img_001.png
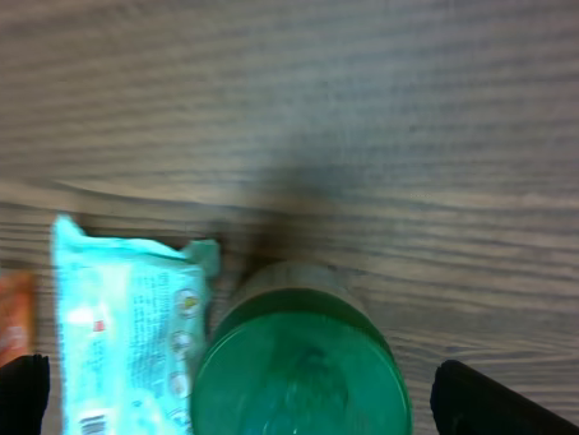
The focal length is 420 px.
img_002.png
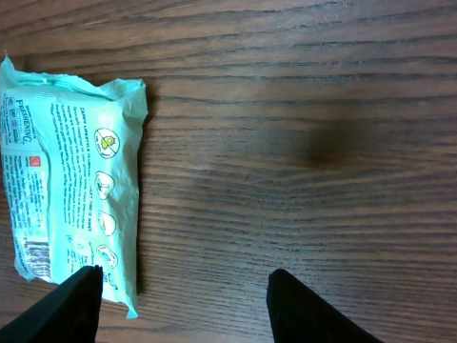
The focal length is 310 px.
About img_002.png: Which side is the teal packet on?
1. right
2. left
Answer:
2
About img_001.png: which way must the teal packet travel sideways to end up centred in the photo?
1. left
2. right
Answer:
2
